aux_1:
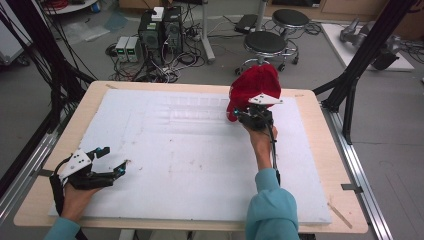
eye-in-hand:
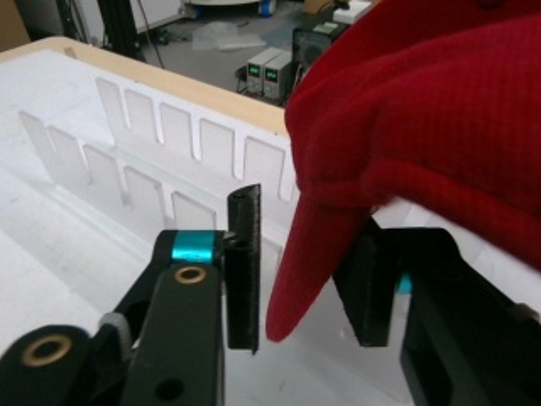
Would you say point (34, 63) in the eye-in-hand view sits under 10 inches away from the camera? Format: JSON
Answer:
{"result": false}
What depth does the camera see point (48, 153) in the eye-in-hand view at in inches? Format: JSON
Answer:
{"result_in": 10.3}
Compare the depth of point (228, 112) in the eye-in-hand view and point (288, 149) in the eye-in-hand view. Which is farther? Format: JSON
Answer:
{"result": "point (228, 112) in the eye-in-hand view"}
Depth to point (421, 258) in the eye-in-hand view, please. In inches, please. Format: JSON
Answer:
{"result_in": 3.1}
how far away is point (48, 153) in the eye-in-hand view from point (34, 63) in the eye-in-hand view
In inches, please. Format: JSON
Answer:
{"result_in": 11.7}
